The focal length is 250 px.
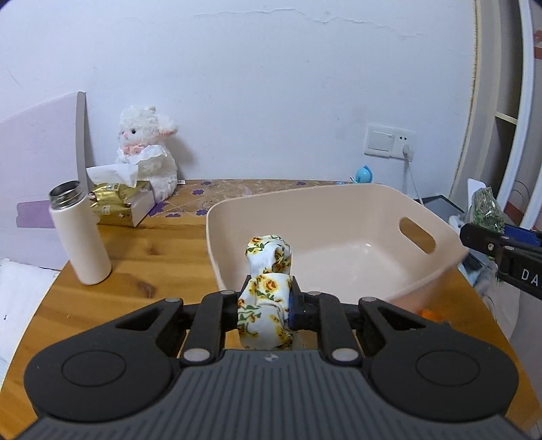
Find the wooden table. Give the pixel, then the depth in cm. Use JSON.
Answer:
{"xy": [142, 267], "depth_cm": 35.9}

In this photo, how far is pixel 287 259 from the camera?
5.29 inches

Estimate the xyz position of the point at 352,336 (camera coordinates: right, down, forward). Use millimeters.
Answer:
(24, 36, 68)

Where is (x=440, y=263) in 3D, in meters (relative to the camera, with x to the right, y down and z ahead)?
(0.233, 0.060, 0.290)

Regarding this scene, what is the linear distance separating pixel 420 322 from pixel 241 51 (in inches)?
24.39

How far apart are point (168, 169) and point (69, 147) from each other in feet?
1.006

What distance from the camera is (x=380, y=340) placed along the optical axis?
0.068m

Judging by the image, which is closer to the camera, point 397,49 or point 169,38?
point 169,38

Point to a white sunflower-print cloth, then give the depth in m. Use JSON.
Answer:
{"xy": [268, 271], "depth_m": 0.125}

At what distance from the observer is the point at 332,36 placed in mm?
486

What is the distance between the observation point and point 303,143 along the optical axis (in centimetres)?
63.5

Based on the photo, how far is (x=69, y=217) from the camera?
251 millimetres

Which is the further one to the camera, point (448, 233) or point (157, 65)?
point (157, 65)

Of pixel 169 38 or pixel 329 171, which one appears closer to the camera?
pixel 169 38

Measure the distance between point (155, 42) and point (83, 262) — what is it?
52.1 cm

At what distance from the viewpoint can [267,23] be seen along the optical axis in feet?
1.515

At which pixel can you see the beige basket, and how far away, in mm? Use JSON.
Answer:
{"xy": [415, 268], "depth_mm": 337}

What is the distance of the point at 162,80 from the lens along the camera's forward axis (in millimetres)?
510

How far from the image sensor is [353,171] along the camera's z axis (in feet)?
2.257

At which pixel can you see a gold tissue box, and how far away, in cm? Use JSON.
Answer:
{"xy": [119, 202], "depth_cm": 43.6}

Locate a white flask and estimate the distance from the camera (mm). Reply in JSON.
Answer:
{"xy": [80, 236], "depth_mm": 271}

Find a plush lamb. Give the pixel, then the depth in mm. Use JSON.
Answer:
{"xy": [146, 152], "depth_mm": 484}

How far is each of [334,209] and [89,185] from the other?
0.609m
